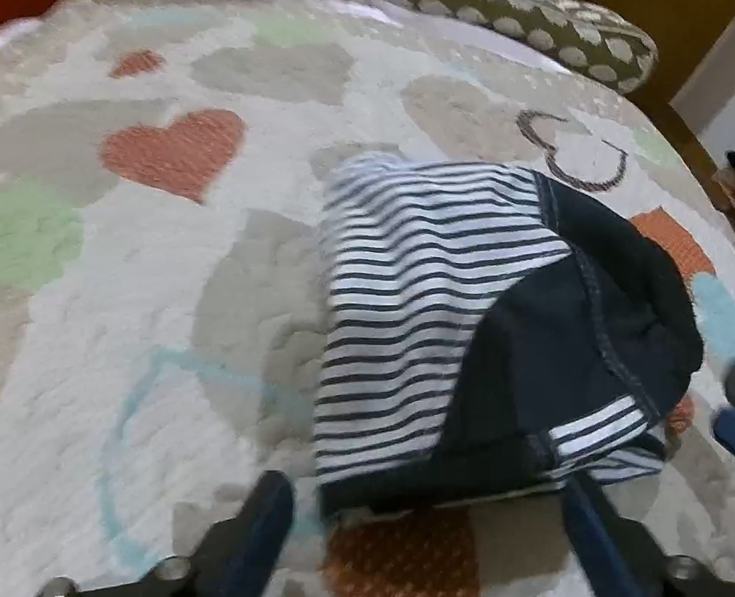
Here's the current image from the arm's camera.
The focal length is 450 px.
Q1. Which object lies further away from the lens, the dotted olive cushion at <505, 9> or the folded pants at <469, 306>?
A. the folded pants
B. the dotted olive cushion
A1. B

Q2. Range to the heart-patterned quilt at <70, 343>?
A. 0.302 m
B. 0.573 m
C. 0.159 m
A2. C

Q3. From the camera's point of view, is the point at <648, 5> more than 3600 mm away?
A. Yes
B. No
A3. B

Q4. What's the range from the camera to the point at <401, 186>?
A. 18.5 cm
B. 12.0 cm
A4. A

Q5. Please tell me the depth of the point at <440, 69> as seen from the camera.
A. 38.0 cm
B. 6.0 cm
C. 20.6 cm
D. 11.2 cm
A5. A

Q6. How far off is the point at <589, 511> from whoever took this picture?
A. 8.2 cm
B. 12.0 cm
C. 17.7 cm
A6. A

